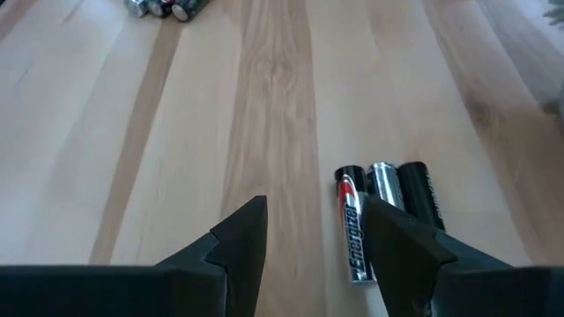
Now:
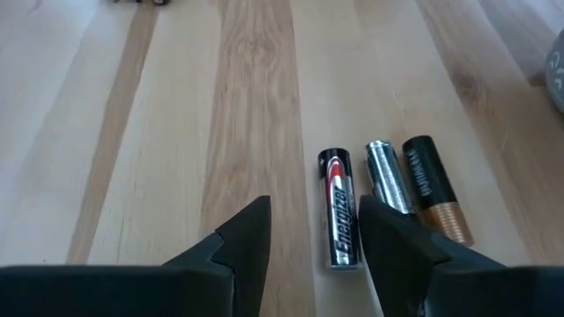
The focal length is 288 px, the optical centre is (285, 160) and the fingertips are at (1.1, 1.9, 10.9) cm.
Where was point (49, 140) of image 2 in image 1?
[76, 148]
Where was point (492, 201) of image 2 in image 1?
[503, 229]
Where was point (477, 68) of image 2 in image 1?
[490, 93]
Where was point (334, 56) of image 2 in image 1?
[350, 78]
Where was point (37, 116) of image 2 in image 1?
[65, 125]
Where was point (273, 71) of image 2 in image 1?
[291, 91]
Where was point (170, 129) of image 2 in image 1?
[190, 143]
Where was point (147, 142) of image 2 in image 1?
[168, 155]
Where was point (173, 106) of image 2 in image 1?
[193, 122]
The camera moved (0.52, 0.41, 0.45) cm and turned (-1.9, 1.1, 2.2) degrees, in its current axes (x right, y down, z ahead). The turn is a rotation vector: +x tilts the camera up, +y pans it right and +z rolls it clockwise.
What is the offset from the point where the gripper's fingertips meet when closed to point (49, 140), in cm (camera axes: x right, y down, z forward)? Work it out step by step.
Match in image 1: (76, 148)
Lens distortion: small
With the camera's turn undone = (76, 148) rotated by (1.9, -1.1, -2.2) degrees = (67, 146)
Disparity in x = 67 - 49 = 18 px
Pixels from centre = 67 - 285 = -218 px
Depth = (focal length * move right - pixels from centre * move ahead) / disparity = (288 * 0.52 - (-218) * 0.45) / 18 = (149.76 - (-98.1)) / 18 = 247.86 / 18 = 13.8 cm
Right of the camera ≈ -11.5 cm
Down from the camera ≈ -1.0 cm
From the fingertips = (right, down, depth) - fingertips = (-11.5, -1.0, 13.8) - (1.1, 1.9, 10.9) = (-12.6, -2.9, 2.9) cm
Between the fingers? no
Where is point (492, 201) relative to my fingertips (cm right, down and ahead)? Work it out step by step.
Match in image 1: (503, 229)
Lens distortion: small
With the camera's turn undone = (503, 229) rotated by (1.9, -1.1, -2.2) degrees = (495, 210)
Disparity in y = 210 - 201 = 9 px, too small to triangulate
Estimated depth ≈ 12.6 cm
Right of the camera = (x - centre x) * depth / focal length = (492 - 285) * 12.6 / 288 = 9.1 cm
Down from the camera = (y - centre y) * depth / focal length = (201 - 160) * 12.6 / 288 = 1.8 cm
From the fingertips = (right, down, depth) - fingertips = (9.1, 1.8, 12.6) - (1.1, 1.9, 10.9) = (8.0, -0.1, 1.7) cm
Between the fingers? no
